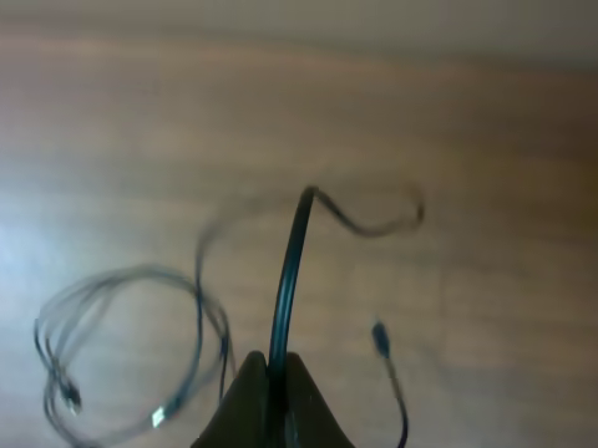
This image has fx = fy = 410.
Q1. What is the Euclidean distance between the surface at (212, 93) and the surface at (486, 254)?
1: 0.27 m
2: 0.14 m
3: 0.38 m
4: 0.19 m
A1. 3: 0.38 m

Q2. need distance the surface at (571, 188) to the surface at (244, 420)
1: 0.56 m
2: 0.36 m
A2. 1: 0.56 m

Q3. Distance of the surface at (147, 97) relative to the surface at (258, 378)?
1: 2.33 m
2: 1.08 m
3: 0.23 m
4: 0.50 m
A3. 4: 0.50 m

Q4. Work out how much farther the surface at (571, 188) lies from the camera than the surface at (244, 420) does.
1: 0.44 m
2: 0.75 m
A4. 1: 0.44 m

